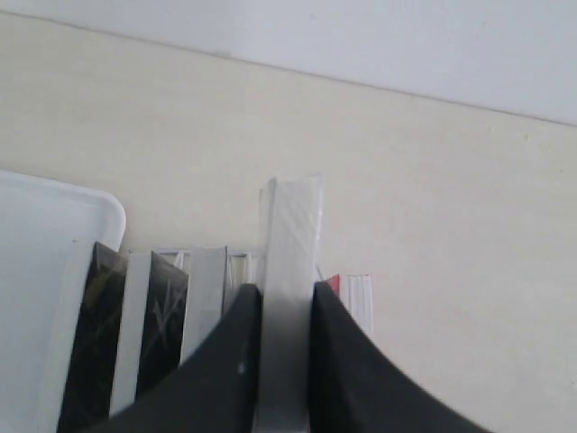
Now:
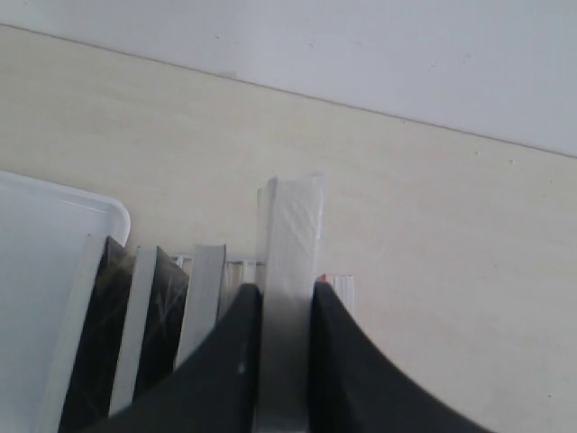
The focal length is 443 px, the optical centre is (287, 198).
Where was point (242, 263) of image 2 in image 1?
[245, 256]
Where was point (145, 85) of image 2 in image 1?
[135, 68]
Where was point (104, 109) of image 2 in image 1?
[92, 96]
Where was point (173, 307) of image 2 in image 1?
[173, 313]
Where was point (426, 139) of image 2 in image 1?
[437, 116]
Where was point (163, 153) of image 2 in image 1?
[157, 142]
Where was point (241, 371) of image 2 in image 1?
on the gripper
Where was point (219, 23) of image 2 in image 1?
out of view
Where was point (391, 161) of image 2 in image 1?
[400, 141]
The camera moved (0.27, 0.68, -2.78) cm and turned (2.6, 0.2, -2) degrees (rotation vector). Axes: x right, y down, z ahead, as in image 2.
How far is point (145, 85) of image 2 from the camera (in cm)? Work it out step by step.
Match in image 1: (135, 68)
Lens distortion: small
Corrected for the turn = (135, 68) rotated by (-2.6, -0.2, 2) degrees = (139, 84)
Disparity in x = 139 - 145 = -6 px, too small to triangulate
Depth ≈ 51.2 cm
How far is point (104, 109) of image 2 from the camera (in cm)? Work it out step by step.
Match in image 1: (92, 96)
Lens distortion: small
Corrected for the turn = (92, 96) rotated by (-2.6, -0.2, 2) degrees = (95, 110)
Disparity in x = 95 - 104 = -9 px, too small to triangulate
Depth ≈ 49.8 cm
